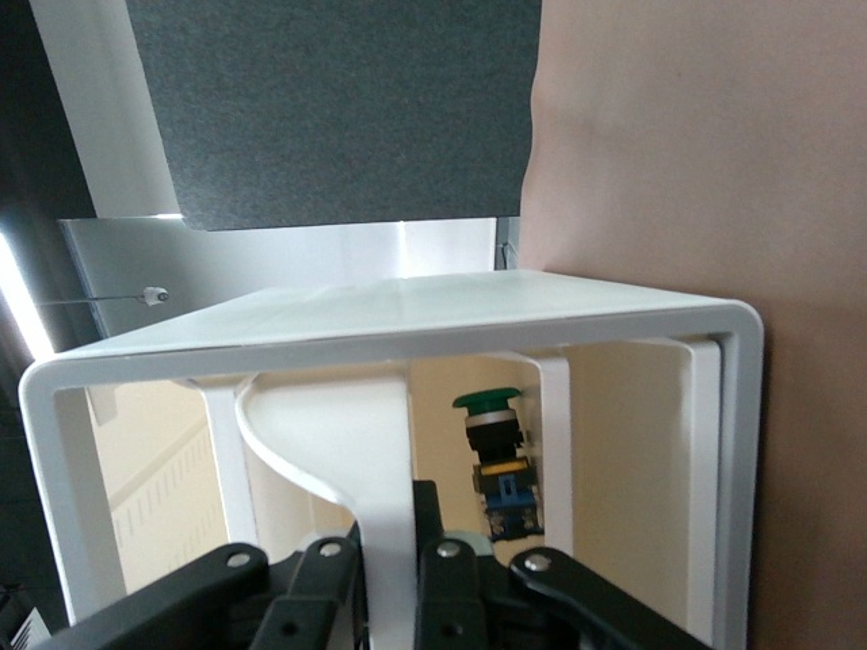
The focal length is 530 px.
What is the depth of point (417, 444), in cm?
29.8
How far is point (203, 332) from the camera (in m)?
0.23
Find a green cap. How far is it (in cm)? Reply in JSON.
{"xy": [492, 400], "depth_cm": 28.1}
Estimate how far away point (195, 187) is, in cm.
249.1
